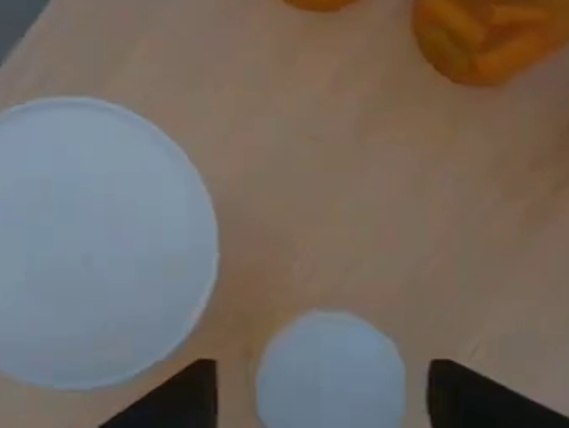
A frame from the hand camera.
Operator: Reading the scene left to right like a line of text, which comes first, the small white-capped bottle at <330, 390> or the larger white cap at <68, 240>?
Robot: the larger white cap
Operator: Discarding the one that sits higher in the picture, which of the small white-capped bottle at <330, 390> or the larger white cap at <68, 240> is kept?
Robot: the small white-capped bottle
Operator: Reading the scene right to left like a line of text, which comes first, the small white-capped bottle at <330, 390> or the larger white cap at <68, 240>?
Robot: the small white-capped bottle
